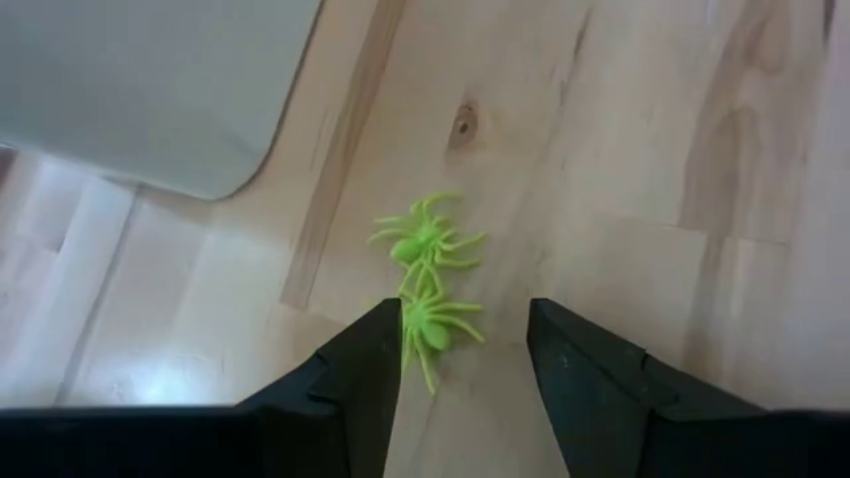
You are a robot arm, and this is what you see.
How far must the end effector travel sideways and vertically to aim directly at the small lime-green spider located at (426, 231) in cm?
=> Left by 1.1 cm; up by 1.6 cm.
how far to the white cutting board located at (146, 84) from gripper tips in each direction
Use cm.
=> Left by 8.4 cm; up by 5.6 cm; forward by 2.2 cm.
Approach-axis distance from fingertips to the small lime-green spider located at (426, 231), please. Use cm.
=> 2.2 cm.
